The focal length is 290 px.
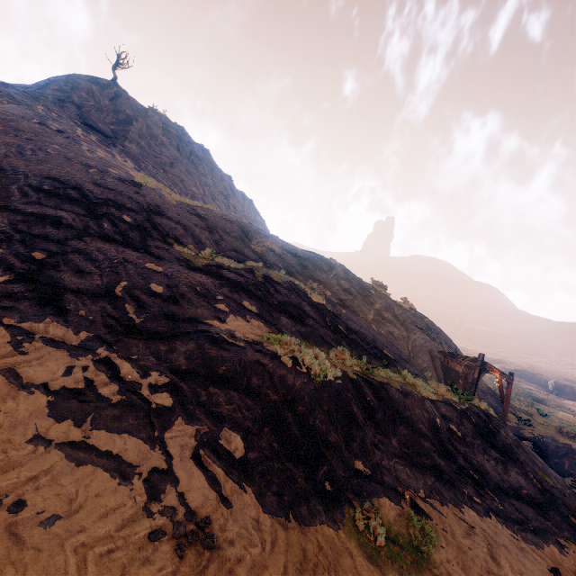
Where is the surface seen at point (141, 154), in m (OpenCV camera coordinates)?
(-12.78, -11.68, 25.17)

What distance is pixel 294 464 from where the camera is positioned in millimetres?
4824

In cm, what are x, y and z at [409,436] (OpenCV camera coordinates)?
(289, 351, 682)

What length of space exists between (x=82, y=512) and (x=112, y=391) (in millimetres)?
1791

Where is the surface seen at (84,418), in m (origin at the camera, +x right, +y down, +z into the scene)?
(-2.69, 1.72, 3.80)

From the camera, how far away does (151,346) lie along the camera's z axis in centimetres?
570

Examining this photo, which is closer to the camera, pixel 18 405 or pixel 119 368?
pixel 18 405

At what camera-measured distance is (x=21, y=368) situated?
13.6ft

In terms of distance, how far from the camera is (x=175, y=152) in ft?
98.8

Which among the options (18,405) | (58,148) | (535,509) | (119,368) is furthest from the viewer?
(58,148)

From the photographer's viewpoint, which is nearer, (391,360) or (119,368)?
(119,368)

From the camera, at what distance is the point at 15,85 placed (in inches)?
857

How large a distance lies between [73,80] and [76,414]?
3439 centimetres

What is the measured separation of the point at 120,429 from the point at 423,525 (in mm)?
4946

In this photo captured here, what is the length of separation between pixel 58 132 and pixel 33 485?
20.4m

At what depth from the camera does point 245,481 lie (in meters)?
4.06

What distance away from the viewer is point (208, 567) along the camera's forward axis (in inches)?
114

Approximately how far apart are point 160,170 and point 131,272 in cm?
2201

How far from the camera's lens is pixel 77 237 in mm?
8508

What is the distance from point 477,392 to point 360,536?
795 inches

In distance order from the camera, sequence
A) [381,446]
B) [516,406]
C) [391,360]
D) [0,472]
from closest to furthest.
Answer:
1. [0,472]
2. [381,446]
3. [391,360]
4. [516,406]

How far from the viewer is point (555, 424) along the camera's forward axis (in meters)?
21.9

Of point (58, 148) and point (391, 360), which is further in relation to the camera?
point (58, 148)
